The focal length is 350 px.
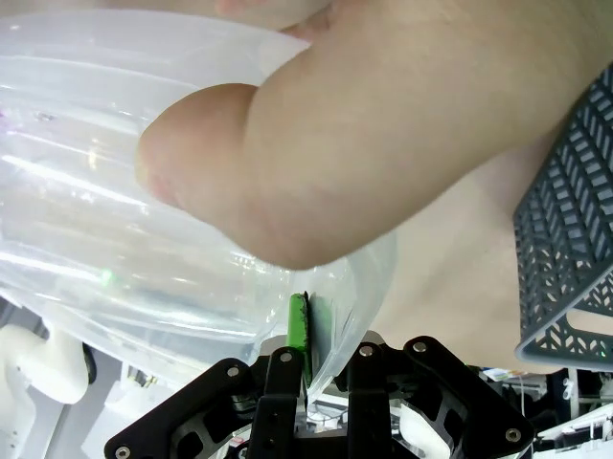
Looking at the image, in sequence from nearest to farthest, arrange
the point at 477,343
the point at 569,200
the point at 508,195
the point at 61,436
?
the point at 569,200, the point at 508,195, the point at 477,343, the point at 61,436

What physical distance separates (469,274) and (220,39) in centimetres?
32.1

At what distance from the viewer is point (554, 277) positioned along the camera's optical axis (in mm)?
181

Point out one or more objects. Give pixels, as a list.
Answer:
- thin wall (97, 191)

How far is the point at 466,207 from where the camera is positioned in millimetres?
277

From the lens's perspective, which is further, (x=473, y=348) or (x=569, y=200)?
(x=473, y=348)

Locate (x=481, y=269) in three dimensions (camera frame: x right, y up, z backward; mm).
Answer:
(181, -34, -330)

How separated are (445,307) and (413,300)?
43 millimetres

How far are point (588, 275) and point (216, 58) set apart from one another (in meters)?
0.277

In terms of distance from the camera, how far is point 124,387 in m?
1.043

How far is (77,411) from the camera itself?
2.183 m

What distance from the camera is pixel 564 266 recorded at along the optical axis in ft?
0.562

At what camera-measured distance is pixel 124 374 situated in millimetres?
1079

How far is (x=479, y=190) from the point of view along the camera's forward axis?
0.853 feet

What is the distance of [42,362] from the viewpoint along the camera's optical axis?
1.754 ft

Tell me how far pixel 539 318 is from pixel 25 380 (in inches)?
34.16

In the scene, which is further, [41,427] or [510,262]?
[41,427]

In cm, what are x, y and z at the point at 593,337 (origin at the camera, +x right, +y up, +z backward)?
(24.7, -8.7, -21.7)
